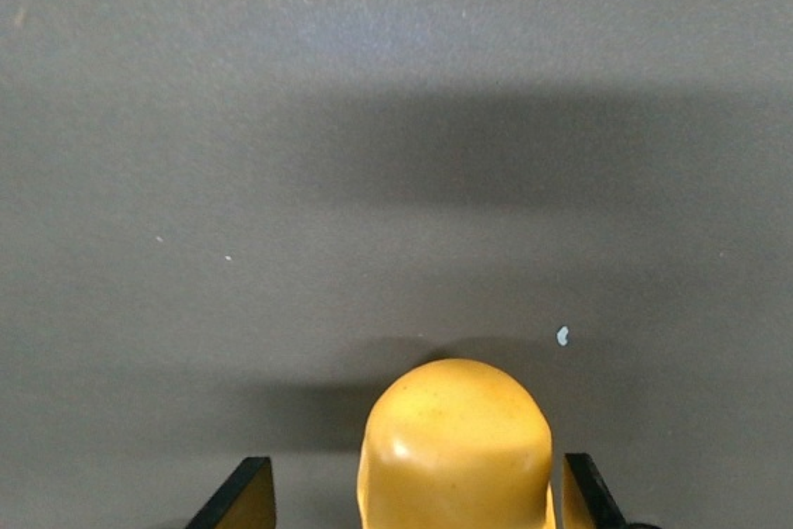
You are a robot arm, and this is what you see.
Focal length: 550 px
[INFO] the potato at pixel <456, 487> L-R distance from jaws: right: 0.4 in
